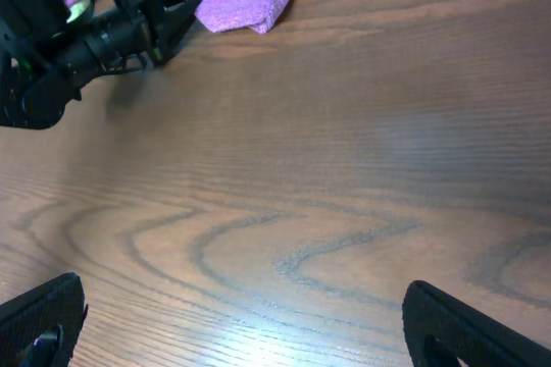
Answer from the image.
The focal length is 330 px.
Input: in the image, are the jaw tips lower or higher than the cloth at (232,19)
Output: lower
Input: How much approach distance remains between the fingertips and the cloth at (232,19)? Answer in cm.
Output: approx. 34.7 centimetres
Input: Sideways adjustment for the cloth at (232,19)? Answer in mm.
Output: left by 14 millimetres
